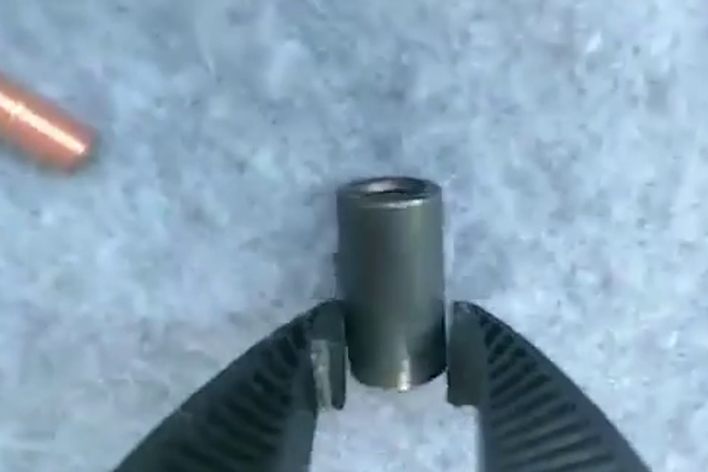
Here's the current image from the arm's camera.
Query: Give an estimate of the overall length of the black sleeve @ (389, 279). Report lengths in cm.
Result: 3.7 centimeters
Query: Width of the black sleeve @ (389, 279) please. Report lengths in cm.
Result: 1.8 centimeters
